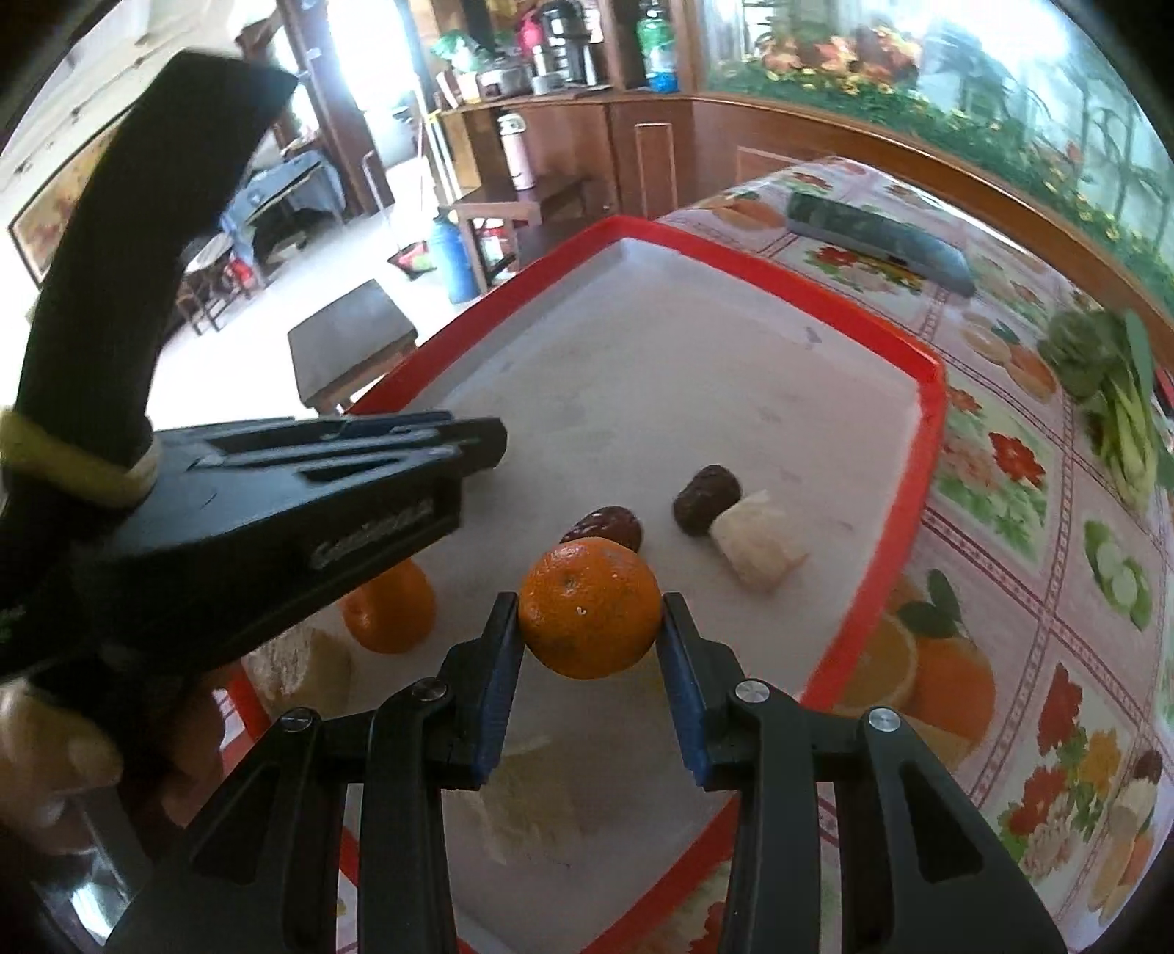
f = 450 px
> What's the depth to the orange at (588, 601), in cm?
Around 10 cm.
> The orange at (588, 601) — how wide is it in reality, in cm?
Something like 3 cm.
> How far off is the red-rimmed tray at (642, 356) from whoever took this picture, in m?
It's about 0.21 m away.
